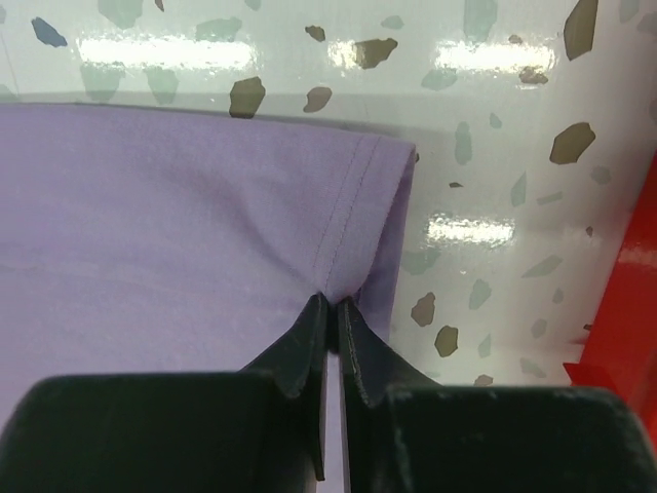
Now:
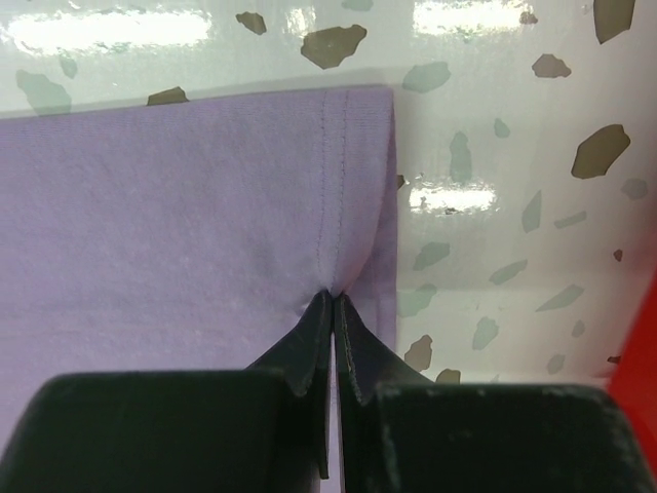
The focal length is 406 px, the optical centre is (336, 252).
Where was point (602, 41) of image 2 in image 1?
[571, 58]
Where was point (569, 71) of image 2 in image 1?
[546, 79]
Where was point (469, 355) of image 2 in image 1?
[466, 314]
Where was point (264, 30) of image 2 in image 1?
[323, 39]
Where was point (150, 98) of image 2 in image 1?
[235, 84]
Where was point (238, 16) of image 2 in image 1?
[306, 28]
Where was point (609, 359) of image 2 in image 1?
[585, 327]
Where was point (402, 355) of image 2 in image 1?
[410, 310]
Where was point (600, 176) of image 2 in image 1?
[572, 163]
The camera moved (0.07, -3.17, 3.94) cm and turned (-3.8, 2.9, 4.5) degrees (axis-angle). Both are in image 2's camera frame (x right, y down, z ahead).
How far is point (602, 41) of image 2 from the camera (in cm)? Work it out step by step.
Same point in image 1: (571, 58)
Lens distortion: small
Corrected for the turn = (571, 58) rotated by (3.8, -2.9, -4.5) degrees = (535, 12)
Parallax in x = 535 - 602 = -67 px
Pixels from centre = 535 - 336 = 199 px
Depth = (focal length × move right - pixels from centre × move ahead) / parallax = (406 × 0.07 - 199 × 3.94) / (-67) = (28.42 - 784.06) / (-67) = -755.64 / (-67) = 11.3 cm
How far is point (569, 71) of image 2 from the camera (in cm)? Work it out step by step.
Same point in image 1: (546, 79)
Lens distortion: small
Corrected for the turn = (546, 79) rotated by (3.8, -2.9, -4.5) degrees = (512, 35)
Parallax in x = 512 - 569 = -57 px
Pixels from centre = 512 - 336 = 176 px
Depth = (focal length × move right - pixels from centre × move ahead) / parallax = (406 × 0.07 - 176 × 3.94) / (-57) = (28.42 - 693.44) / (-57) = -665.02 / (-57) = 11.7 cm
